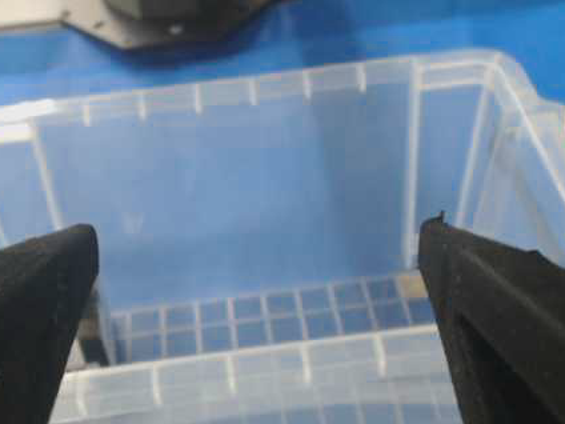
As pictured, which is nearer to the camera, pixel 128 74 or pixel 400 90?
pixel 400 90

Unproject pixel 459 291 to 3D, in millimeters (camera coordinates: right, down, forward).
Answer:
(27, 12, 134)

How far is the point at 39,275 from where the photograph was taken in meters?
0.122

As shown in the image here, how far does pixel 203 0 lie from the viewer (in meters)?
0.722

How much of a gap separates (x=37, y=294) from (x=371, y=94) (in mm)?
358

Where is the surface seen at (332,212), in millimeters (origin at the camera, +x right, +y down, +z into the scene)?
(29, 0, 515)

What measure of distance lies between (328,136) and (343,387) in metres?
0.159

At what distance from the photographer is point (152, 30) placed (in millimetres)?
713

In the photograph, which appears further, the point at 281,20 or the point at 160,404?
the point at 281,20

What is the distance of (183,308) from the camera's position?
1.796 feet

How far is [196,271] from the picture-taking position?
1.747 ft

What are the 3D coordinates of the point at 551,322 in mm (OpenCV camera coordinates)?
(31, 13, 102)

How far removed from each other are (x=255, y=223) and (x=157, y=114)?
96 millimetres

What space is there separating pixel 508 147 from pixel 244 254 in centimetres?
17.0

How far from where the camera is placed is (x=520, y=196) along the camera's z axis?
0.439 m

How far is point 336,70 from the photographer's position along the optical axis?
1.513 feet

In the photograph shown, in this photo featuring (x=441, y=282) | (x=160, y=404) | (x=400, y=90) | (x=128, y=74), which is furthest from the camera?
(x=128, y=74)

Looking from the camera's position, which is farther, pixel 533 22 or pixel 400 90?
pixel 533 22

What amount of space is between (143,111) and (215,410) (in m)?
0.167

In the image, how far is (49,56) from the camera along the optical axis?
2.333 ft

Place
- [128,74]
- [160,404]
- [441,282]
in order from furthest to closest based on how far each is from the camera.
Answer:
1. [128,74]
2. [160,404]
3. [441,282]

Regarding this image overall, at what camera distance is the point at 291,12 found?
74.2 cm

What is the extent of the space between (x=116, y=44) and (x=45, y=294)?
1.981 feet
